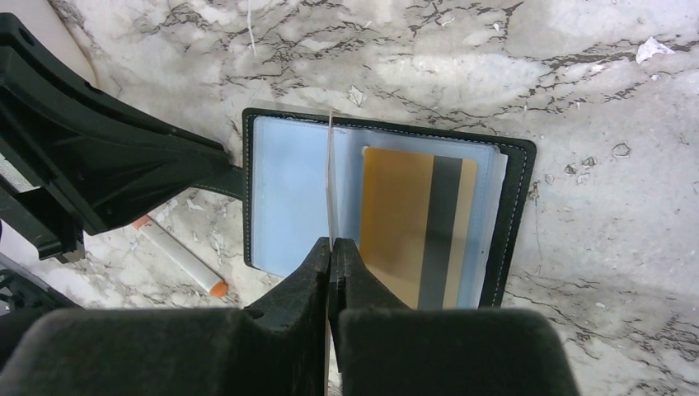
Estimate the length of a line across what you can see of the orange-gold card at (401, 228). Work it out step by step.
Real size: about 5.2 cm
Edges: (361, 224), (466, 236)
Apparent size = sqrt((466 - 361)^2 + (236 - 224)^2) = 106 px
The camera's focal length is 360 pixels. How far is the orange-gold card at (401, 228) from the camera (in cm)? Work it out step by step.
Distance from the camera = focal length * real size / apparent size = 360 * 5.2 / 106 = 17.7 cm
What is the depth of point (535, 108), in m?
0.153
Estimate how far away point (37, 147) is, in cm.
15.2
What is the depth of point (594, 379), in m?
0.166
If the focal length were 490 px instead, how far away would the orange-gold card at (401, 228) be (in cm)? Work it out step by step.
Distance from the camera = focal length * real size / apparent size = 490 * 5.2 / 106 = 24.0 cm
